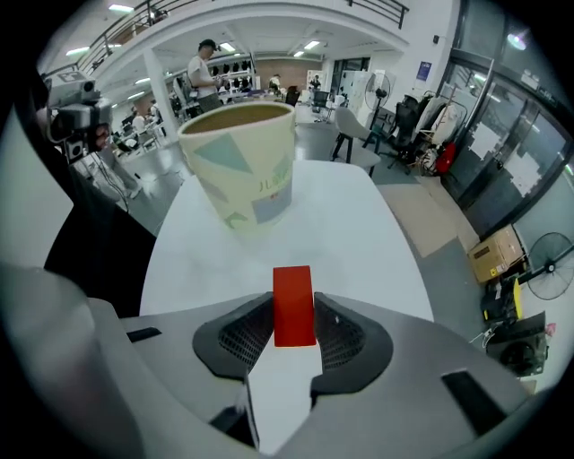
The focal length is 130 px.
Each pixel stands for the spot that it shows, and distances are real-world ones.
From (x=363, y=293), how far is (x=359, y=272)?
0.125 ft

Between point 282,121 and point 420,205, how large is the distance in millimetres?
2155

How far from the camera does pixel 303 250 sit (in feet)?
0.83

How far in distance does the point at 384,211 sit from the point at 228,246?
377 mm

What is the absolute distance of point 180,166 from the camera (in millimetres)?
1750

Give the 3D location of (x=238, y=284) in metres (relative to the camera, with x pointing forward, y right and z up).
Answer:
(0.213, -0.097, -0.096)

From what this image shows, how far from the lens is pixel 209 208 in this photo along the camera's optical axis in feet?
0.98

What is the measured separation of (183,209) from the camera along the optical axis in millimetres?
296

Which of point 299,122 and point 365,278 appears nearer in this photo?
point 365,278

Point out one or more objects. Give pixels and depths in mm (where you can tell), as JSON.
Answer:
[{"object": "container", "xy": [241, 161], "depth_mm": 144}, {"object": "red block", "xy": [293, 305]}, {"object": "person", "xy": [202, 67]}]

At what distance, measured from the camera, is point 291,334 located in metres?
0.09

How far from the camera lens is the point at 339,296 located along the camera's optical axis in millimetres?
209

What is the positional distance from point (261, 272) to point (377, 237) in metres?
0.25

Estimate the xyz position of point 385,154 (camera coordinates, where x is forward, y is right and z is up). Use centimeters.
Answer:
(199.4, 163.1, 133.8)

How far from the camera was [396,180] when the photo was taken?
1670mm

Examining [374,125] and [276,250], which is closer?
[276,250]

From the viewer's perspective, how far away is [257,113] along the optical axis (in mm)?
214

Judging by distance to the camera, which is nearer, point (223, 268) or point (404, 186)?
point (223, 268)
